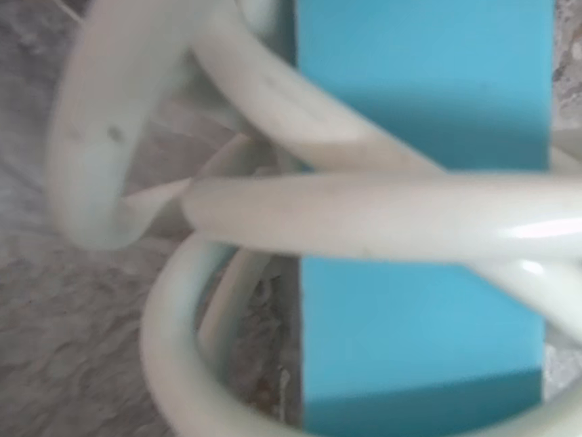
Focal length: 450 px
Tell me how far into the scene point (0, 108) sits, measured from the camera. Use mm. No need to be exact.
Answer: 119 millimetres
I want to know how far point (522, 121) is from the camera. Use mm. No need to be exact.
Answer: 53 millimetres
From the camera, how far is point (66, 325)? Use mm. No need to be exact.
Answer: 119 millimetres
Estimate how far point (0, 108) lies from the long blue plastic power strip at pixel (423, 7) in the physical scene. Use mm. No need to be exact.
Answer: 99 millimetres
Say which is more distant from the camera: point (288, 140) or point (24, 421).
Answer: point (24, 421)
